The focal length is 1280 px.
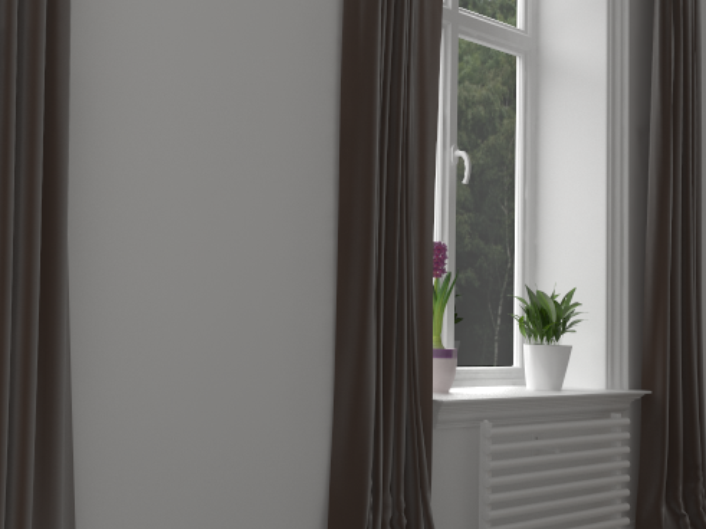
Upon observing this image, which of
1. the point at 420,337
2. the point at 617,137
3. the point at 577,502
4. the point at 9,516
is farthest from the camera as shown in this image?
the point at 617,137

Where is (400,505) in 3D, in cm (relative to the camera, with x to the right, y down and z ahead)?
(12, 64, 348)

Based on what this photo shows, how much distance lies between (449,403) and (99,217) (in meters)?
1.33

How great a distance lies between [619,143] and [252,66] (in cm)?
200

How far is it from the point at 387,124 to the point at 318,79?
0.25 meters

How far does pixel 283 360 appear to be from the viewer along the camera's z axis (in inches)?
128

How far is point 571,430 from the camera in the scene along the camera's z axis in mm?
4204

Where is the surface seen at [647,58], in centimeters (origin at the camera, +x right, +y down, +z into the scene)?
(110, -78, 493)

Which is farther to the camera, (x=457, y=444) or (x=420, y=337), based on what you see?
(x=457, y=444)

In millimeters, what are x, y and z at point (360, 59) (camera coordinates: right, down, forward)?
(19, -549, 3413)

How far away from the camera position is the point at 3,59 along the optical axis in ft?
7.75

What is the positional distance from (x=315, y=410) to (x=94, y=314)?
0.81m

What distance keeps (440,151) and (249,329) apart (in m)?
1.51

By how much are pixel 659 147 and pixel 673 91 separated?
232mm

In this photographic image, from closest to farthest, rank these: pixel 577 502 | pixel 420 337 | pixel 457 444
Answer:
pixel 420 337, pixel 457 444, pixel 577 502

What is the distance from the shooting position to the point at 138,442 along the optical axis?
285 centimetres

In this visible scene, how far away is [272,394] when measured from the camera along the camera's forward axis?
3.21m

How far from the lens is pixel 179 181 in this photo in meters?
2.95

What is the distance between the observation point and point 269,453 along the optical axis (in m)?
3.20

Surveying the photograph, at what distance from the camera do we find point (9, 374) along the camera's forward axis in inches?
92.4

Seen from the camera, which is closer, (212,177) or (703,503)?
(212,177)

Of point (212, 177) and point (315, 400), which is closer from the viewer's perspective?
point (212, 177)

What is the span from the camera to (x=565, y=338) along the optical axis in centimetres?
479
